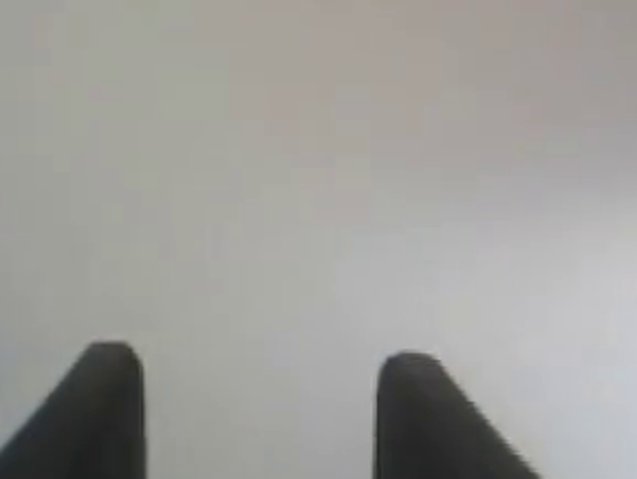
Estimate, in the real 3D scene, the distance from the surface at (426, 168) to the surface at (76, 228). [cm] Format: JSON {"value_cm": 9.8}
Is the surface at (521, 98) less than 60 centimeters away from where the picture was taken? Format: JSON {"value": true}
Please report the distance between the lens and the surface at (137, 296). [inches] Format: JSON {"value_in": 9.5}
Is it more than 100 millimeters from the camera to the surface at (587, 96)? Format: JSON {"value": true}
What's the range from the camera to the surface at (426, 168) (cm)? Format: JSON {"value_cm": 28.6}
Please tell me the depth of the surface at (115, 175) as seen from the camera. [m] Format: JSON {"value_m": 0.237}
